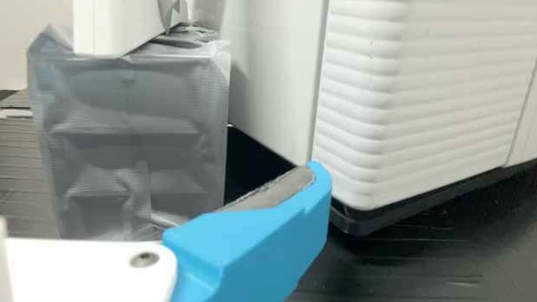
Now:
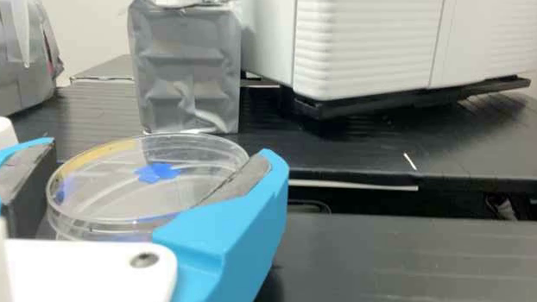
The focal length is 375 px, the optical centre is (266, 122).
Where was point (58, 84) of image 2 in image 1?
out of view
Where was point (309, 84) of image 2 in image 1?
[343, 184]
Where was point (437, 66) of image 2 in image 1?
[519, 138]
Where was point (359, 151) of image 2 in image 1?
[422, 294]
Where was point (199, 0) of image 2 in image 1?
[160, 30]
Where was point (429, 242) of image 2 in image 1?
out of view
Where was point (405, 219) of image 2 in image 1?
out of view
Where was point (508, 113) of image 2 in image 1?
out of view
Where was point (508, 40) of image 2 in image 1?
out of view
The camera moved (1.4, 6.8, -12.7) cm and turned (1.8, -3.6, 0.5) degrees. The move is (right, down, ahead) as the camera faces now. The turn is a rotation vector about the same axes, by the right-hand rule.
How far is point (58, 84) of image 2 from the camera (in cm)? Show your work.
Same point in image 1: out of view, so can't triangulate
Depth by eye ~ 49.9 cm
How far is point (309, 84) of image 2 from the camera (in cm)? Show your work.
Same point in image 1: (343, 184)
Lens distortion: small
Without the rotation = (343, 184) rotated by (-1.8, 3.6, -0.5) degrees = (369, 196)
Shift in y = 196 - 84 = 112 px
Pixels from centre = 196 - 122 = 74 px
Depth = (focal length * move down - pixels from centre * move ahead) / shift = (375 * 6.8 - 74 * (-12.7)) / 112 = (2550 - (-939.8)) / 112 = 3489.8 / 112 = 31.2 cm
